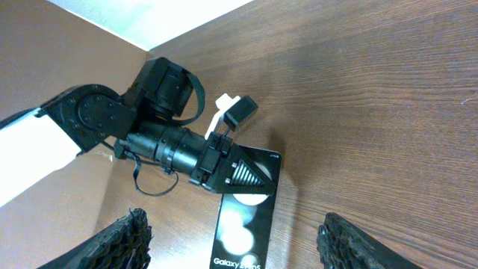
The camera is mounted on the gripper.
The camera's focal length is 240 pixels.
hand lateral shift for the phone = Right: 1.2 centimeters
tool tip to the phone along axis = 17.0 centimeters
